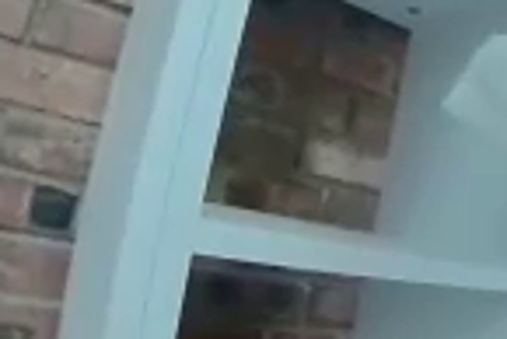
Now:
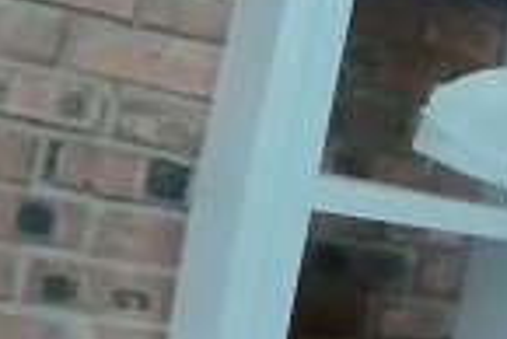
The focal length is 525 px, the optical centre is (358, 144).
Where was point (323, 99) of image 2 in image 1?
[209, 129]
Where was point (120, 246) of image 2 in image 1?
[3, 277]
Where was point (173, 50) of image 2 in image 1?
[61, 72]
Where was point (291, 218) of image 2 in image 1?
[174, 250]
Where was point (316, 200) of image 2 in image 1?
[200, 233]
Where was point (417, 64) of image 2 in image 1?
[314, 94]
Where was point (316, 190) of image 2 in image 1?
[201, 221]
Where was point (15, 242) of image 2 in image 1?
out of view
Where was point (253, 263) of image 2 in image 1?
[131, 308]
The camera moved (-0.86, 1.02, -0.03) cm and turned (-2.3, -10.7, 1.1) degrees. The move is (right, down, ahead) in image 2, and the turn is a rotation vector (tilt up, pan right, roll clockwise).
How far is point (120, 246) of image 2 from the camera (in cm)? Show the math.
Same point in image 1: (3, 277)
Lens distortion: too large to triangulate
Estimated depth ~ 48.5 cm
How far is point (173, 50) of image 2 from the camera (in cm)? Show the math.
Same point in image 1: (61, 72)
Lens distortion: too large to triangulate
Estimated depth ~ 49.8 cm
